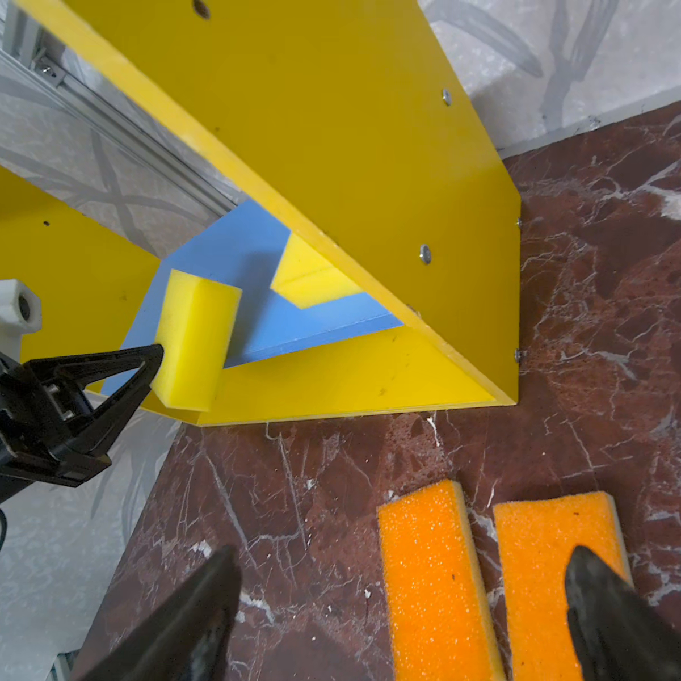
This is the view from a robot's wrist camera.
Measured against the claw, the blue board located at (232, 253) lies left.
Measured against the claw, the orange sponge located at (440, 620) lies right.
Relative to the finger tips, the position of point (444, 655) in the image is lower.
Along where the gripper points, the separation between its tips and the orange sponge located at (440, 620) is 83 millimetres.
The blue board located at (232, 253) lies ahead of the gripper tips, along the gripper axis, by 331 millimetres.
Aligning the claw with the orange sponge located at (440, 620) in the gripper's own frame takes 29 millimetres right and 171 millimetres down.
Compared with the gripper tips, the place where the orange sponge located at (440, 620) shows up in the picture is lower.
